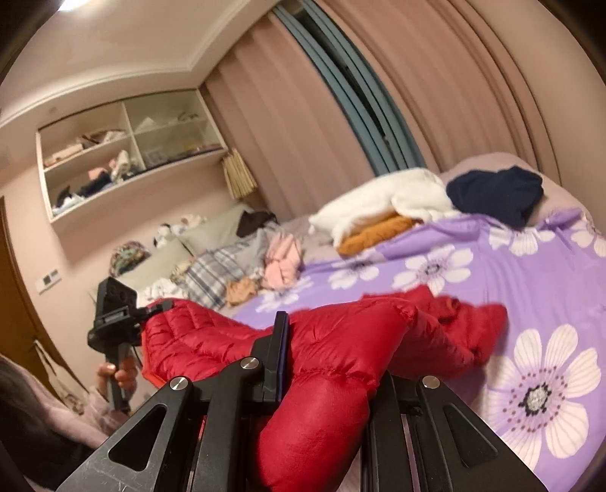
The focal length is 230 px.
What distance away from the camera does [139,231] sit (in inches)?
55.77

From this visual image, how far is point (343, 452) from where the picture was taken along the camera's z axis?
0.156 ft

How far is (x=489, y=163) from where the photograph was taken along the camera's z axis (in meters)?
0.791

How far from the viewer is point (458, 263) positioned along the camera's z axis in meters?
0.518

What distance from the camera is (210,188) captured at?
6.225ft

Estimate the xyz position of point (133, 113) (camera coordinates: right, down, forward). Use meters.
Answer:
(-1.347, -1.168, 1.222)

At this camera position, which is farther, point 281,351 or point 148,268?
point 148,268

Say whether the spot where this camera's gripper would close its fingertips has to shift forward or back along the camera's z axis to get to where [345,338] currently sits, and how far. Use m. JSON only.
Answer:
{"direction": "back", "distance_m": 0.057}

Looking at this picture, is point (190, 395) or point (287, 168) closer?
point (190, 395)

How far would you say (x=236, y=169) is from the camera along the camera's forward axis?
1.851m

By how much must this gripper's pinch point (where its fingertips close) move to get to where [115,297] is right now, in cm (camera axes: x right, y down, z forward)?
(-30.7, 2.6, 16.0)

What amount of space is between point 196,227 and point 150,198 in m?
0.465

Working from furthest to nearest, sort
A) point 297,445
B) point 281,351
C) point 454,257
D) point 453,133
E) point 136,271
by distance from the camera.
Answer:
point 136,271 > point 453,133 > point 454,257 > point 281,351 > point 297,445

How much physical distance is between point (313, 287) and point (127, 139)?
1681 mm

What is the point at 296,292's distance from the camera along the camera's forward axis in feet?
2.984

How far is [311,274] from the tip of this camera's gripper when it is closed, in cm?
88.1

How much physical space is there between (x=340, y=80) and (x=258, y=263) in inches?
50.68

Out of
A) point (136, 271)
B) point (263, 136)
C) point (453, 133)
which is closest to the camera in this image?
point (453, 133)

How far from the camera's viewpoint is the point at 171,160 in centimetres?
145.0

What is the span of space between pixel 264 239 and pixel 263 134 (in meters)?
1.073

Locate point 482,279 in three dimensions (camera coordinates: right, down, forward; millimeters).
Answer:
(403, 46, 406)

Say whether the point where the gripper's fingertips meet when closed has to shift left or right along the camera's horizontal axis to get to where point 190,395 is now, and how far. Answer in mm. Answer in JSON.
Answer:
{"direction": "left", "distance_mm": 38}

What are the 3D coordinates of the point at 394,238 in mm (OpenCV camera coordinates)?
(307, -69, 732)

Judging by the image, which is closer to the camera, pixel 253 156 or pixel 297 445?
pixel 297 445

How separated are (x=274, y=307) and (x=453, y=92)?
1516 mm

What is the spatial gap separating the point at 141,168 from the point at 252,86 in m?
1.075

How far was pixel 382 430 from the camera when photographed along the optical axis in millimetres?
48
